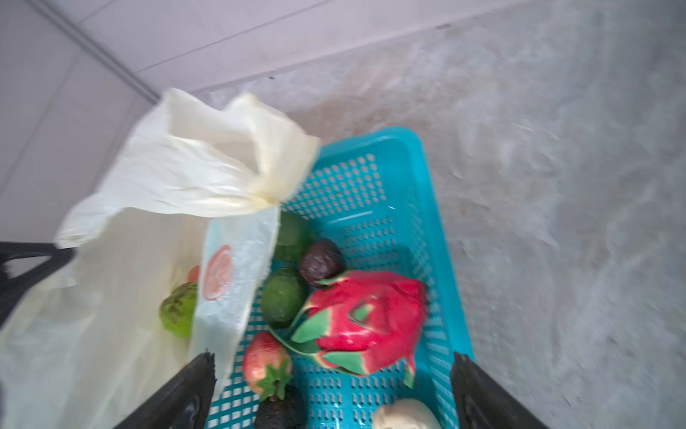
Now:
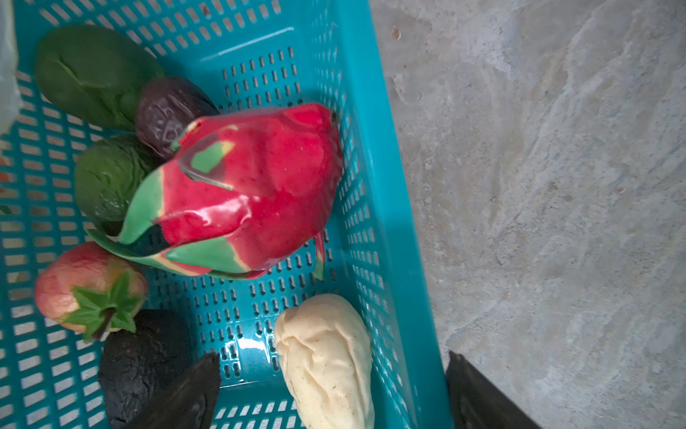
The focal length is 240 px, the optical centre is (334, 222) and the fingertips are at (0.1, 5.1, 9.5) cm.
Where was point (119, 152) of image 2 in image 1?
[289, 280]
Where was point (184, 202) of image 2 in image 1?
[340, 329]
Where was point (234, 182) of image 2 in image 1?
[373, 327]
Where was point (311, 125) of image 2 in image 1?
[412, 293]
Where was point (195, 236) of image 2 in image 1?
[340, 347]
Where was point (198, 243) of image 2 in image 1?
[343, 353]
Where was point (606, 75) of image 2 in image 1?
[647, 256]
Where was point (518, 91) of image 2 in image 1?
[566, 260]
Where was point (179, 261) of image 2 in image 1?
[328, 360]
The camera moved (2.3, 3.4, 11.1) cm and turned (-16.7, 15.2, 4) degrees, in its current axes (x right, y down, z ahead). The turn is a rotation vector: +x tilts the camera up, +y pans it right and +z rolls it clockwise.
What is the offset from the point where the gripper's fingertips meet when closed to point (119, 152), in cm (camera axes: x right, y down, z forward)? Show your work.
In image 1: (289, 280)
Lens distortion: small
Corrected for the turn = (289, 280) rotated by (16.7, -15.2, -4) degrees = (222, 216)
Shift in x = 222 − 119 = 103 px
Pixels from centre = 222 − 334 = -112 px
Depth = (focal length × move right − pixels from centre × move ahead) / shift = (240 × 2.3 − (-112) × 11.1) / 103 = (552 − (-1243.2)) / 103 = 1795.2 / 103 = 17.4 cm
Right of the camera ≈ -15.6 cm
Down from the camera ≈ -4.7 cm
From the fingertips = (right, down, depth) − fingertips = (-15.6, -4.7, 17.4) − (0.1, 5.1, 9.5) = (-15.7, -9.8, 7.9) cm
If I closed now, would that point be between the fingertips? no
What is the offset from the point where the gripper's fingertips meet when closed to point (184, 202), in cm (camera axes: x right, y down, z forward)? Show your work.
In image 1: (340, 329)
Lens distortion: small
Corrected for the turn = (340, 329) rotated by (16.7, -15.2, -4) degrees = (282, 256)
Shift in x = 282 − 184 = 98 px
Pixels from centre = 282 − 334 = -52 px
Depth = (focal length × move right − pixels from centre × move ahead) / shift = (240 × 2.3 − (-52) × 11.1) / 98 = (552 − (-577.2)) / 98 = 1129.2 / 98 = 11.5 cm
Right of the camera = (x − centre x) × depth / focal length = (184 − 334) × 11.5 / 240 = -7.2 cm
Down from the camera = (y − centre y) × depth / focal length = (202 − 222) × 11.5 / 240 = -1.0 cm
From the fingertips = (right, down, depth) − fingertips = (-7.2, -1.0, 11.5) − (0.1, 5.1, 9.5) = (-7.3, -6.1, 2.0) cm
If I closed now, would that point be between the fingertips? no
